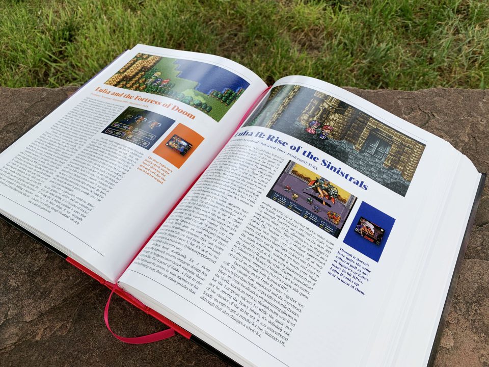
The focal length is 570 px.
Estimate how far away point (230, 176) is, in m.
0.353
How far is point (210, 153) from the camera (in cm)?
38.5
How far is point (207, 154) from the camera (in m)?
0.383
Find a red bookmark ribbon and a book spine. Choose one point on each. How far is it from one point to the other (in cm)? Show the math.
Red bookmark ribbon: at (137, 338), depth ≈ 33.8 cm
Book spine: at (131, 299), depth ≈ 34.1 cm
Gap across the image ≈ 2.3 cm
Depth gap = 34.1 − 33.8 = 0.3 cm
Total distance = √(gap across the image² + depth gap²) = √(2.3² + 0.3²) = 2.3 cm
